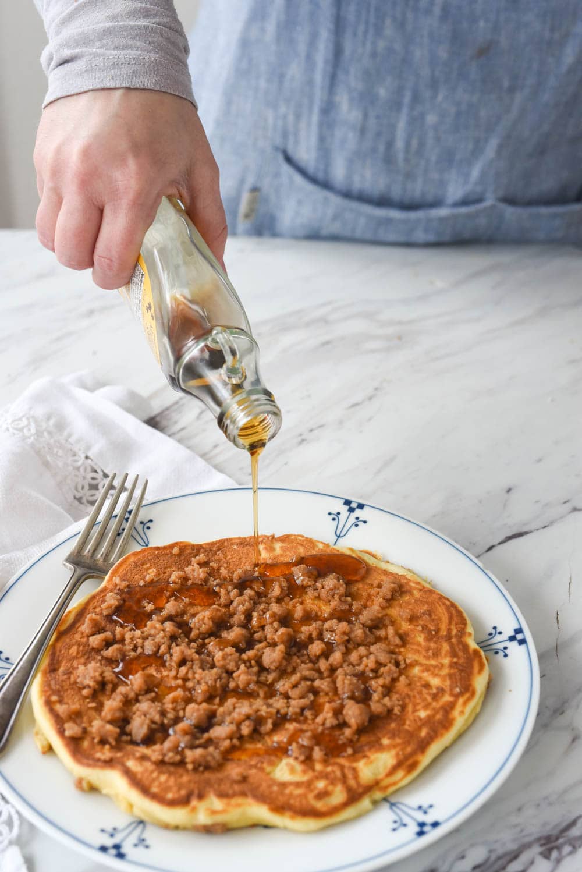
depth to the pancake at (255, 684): 526 millimetres.
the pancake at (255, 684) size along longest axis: 195 millimetres.
